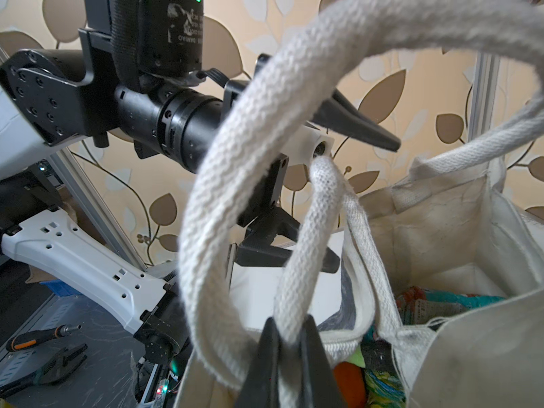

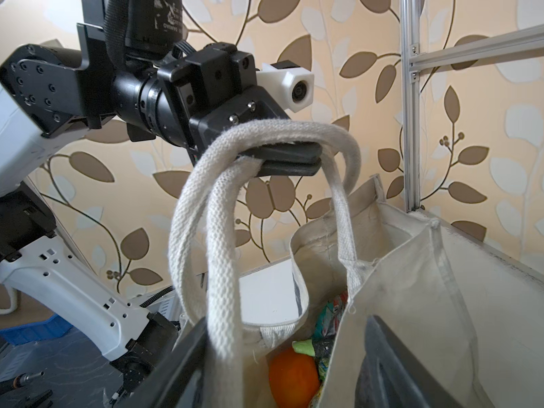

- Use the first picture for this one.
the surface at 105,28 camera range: 14.5 cm
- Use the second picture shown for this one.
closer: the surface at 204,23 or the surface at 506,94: the surface at 506,94
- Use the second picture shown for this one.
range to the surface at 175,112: 15.4 cm
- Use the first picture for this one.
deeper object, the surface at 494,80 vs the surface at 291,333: the surface at 494,80
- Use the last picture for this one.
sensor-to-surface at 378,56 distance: 59.5 cm
